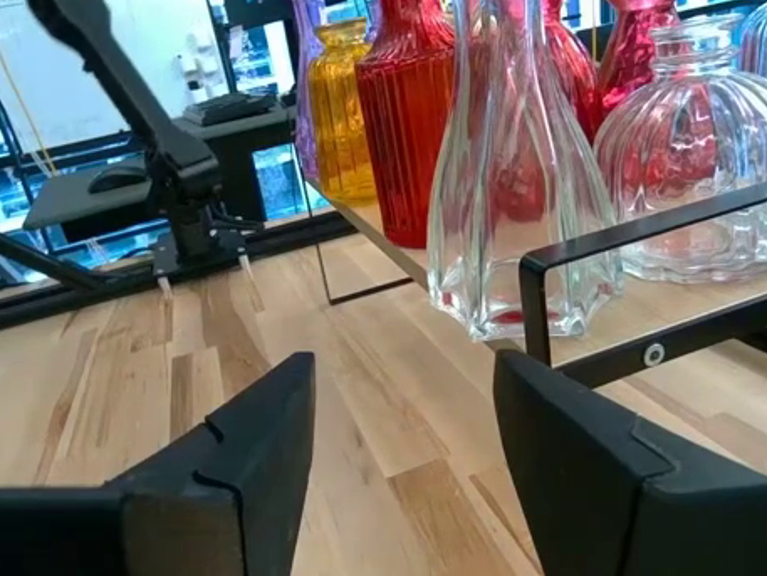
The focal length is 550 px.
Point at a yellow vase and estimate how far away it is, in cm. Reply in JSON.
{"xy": [348, 183], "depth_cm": 36.6}
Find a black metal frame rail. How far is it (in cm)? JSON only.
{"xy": [751, 314], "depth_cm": 16.8}
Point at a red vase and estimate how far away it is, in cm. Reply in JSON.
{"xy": [406, 66], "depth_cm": 23.4}
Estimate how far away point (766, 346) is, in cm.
37.8
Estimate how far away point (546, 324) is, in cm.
14.8
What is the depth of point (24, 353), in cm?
60.7
